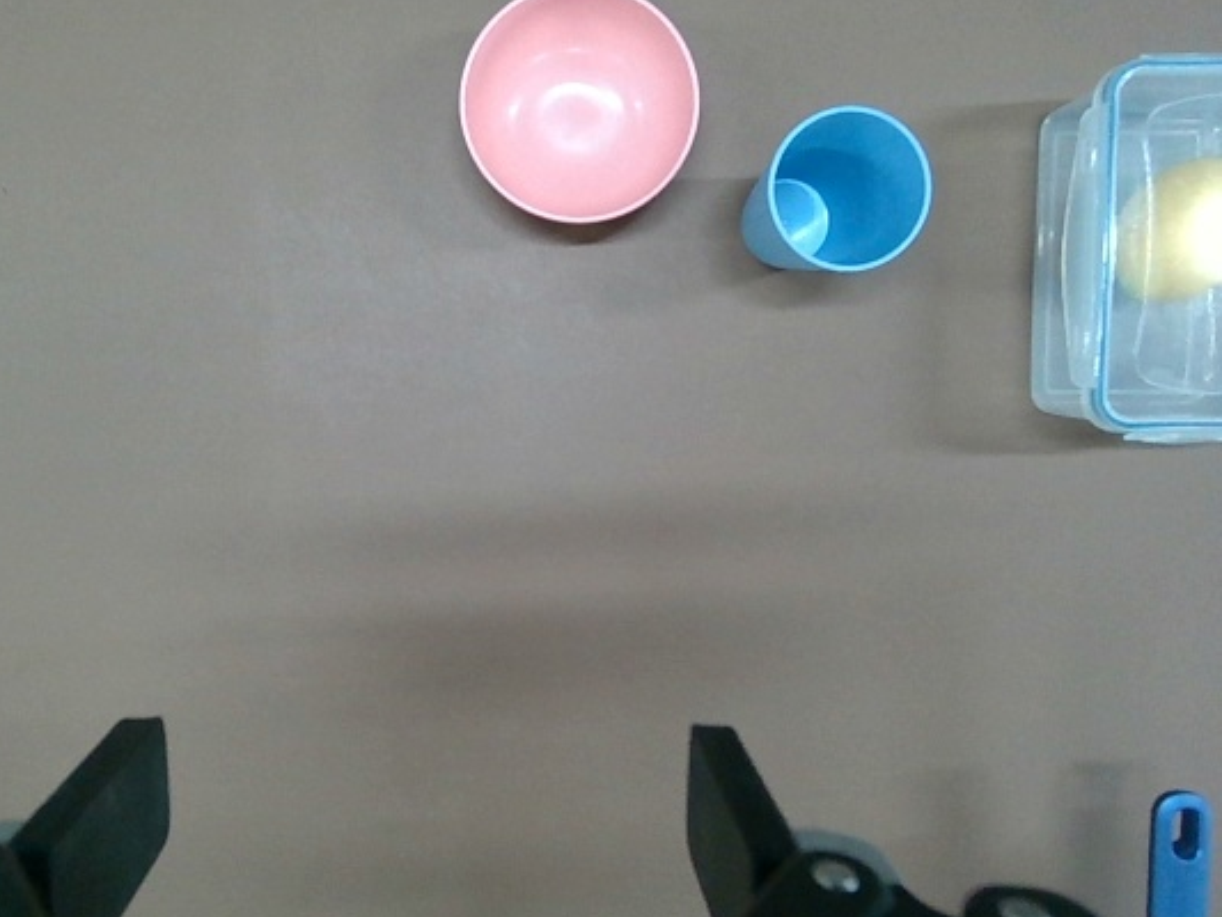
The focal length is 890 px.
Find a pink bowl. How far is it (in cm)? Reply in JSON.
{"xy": [576, 102], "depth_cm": 53.8}
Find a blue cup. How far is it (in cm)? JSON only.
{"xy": [842, 198], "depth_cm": 52.6}
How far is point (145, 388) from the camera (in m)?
0.56
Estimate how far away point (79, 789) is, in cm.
12.4
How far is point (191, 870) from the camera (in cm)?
57.7
